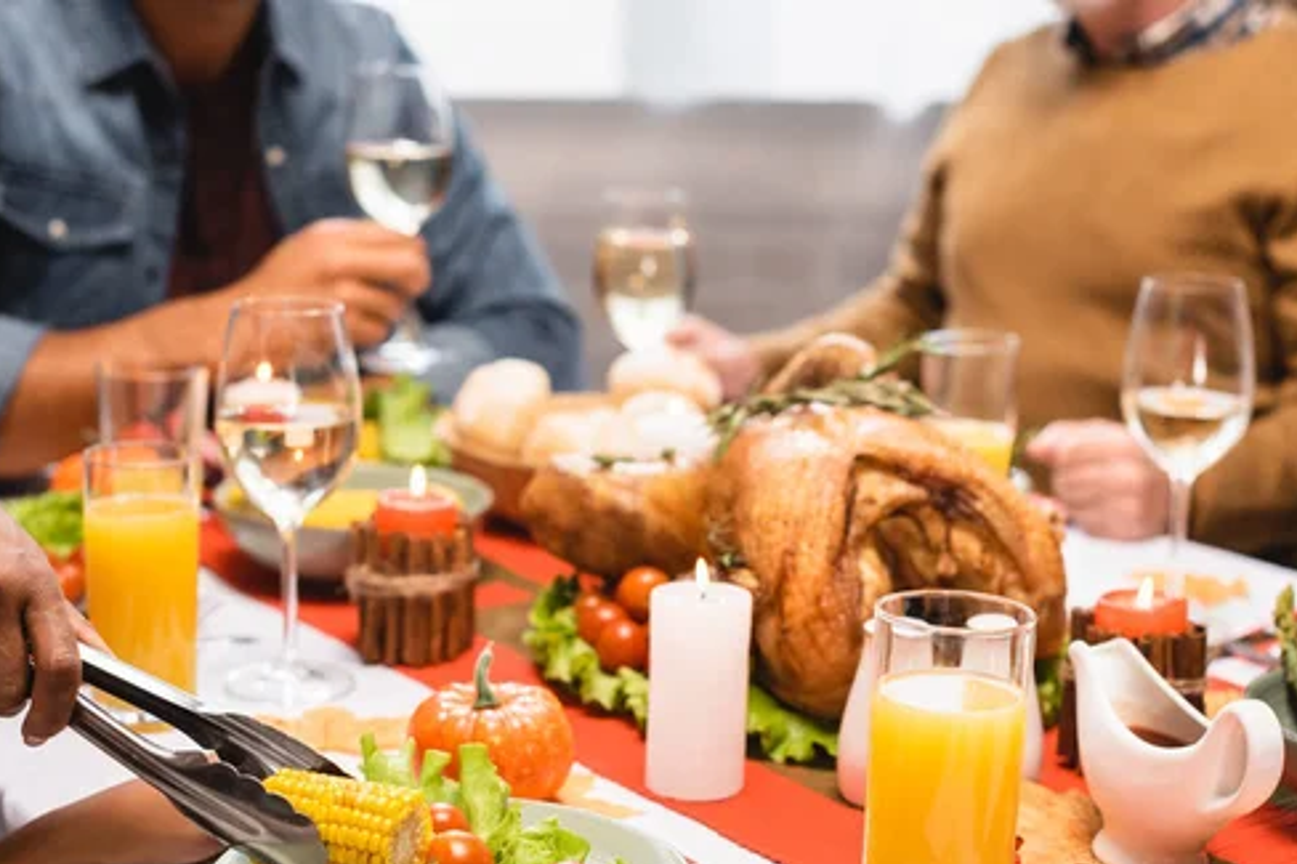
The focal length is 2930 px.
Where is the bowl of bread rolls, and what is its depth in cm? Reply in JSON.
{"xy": [575, 421], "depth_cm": 187.4}
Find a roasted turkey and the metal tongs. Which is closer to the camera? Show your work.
Roasted turkey: pixel (814, 525), depth ≈ 150.3 cm
Metal tongs: pixel (208, 769), depth ≈ 122.8 cm
Depths: 122.8 < 150.3
Answer: metal tongs
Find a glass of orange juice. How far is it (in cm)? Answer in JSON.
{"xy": [939, 798], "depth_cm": 121.7}
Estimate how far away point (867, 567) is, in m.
1.514
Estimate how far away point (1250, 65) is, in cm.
242.3
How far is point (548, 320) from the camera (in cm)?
251.5
